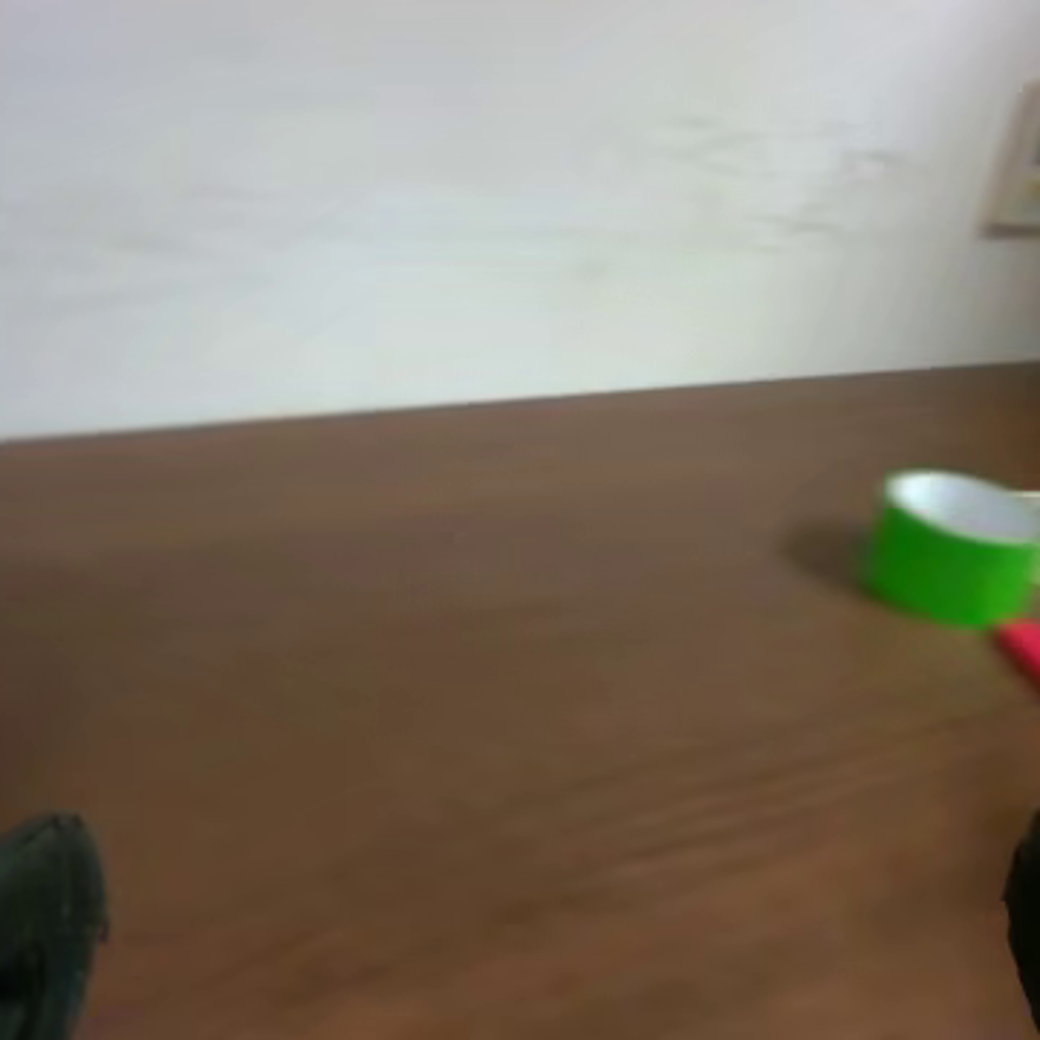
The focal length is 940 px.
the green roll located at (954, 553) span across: 8.0 cm
